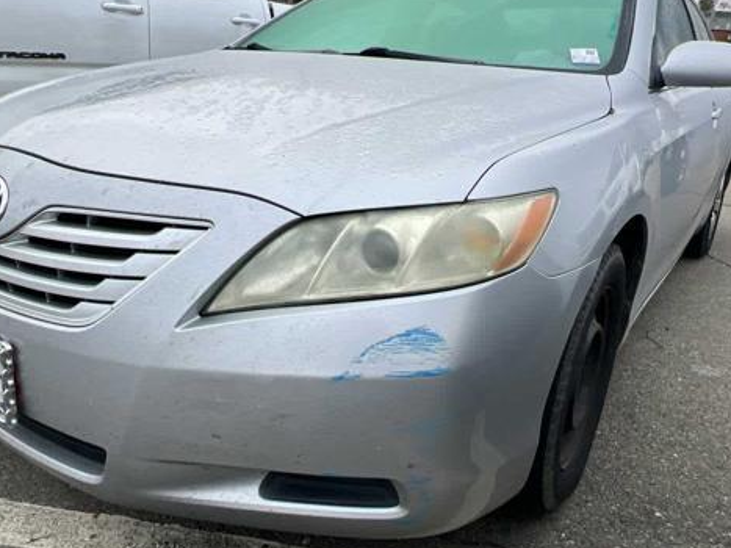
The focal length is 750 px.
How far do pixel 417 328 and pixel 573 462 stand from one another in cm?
86

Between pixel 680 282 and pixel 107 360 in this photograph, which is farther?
pixel 680 282

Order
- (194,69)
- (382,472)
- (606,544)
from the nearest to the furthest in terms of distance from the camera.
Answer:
(382,472) → (606,544) → (194,69)

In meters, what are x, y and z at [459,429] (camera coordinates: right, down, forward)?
(0.17, 0.28, 1.38)

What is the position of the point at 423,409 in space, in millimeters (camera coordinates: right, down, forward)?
(102, 239, 1333)

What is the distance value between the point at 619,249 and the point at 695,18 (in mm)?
2502

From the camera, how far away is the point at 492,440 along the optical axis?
1.45 meters

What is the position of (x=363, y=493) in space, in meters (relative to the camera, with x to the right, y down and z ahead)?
(0.00, 0.42, 1.44)

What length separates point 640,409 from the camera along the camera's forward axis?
2609 mm

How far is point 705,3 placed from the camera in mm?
39856

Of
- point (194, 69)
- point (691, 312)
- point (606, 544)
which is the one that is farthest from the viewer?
point (691, 312)

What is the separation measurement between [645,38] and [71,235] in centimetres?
193

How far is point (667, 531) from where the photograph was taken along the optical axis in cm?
194

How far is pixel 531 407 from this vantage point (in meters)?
1.52

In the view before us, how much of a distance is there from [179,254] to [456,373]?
550 millimetres

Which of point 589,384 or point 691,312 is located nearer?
point 589,384

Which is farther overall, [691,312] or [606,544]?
[691,312]

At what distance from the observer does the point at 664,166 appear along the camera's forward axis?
2320mm

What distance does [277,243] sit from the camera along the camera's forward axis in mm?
1383

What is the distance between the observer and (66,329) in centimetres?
143

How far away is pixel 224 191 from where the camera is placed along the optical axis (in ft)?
4.65

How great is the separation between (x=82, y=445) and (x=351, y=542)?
69cm

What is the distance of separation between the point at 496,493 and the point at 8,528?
1.17 m
